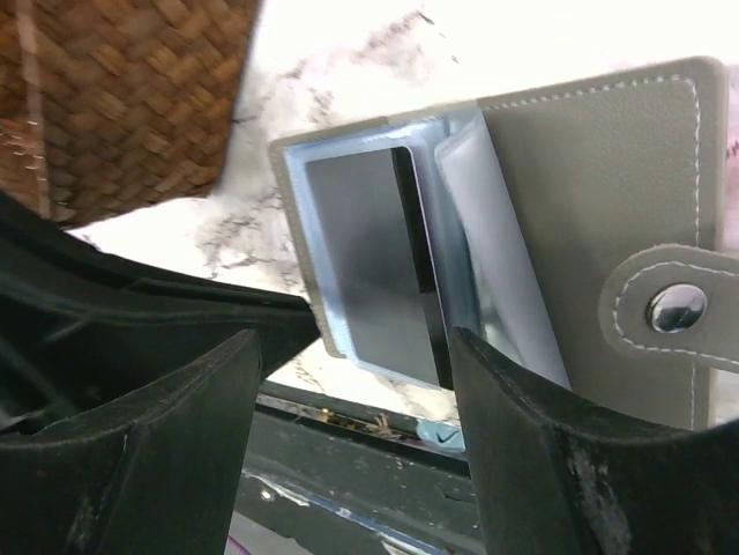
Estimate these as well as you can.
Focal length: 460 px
Along the gripper's pointing direction, the card holder at (612, 161) lies ahead of the fingertips by 2.3 centimetres.
Lining my fingers up with the card holder at (612, 161) takes a sideways move of 7.2 centimetres to the right.
To be in line with the woven brown tray at (119, 89), the fingertips should slide 8.0 centimetres to the left.
